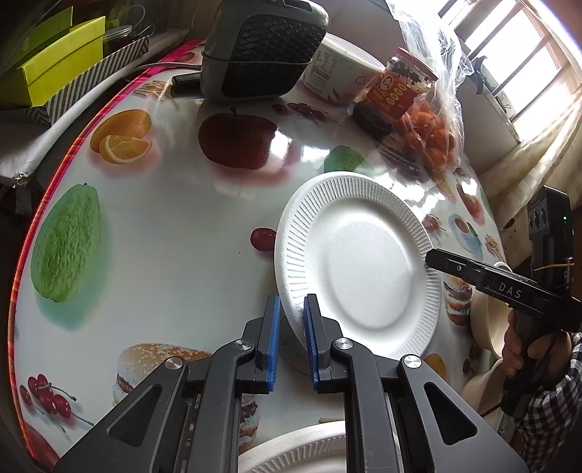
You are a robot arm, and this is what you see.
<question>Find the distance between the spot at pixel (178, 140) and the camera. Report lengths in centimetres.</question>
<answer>16.2 cm</answer>
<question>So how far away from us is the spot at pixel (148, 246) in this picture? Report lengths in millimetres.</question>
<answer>125 mm</answer>
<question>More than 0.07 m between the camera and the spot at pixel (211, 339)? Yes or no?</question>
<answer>yes</answer>
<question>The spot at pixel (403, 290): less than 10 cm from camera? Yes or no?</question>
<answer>no</answer>
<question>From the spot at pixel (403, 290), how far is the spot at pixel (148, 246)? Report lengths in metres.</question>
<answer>0.206 m</answer>
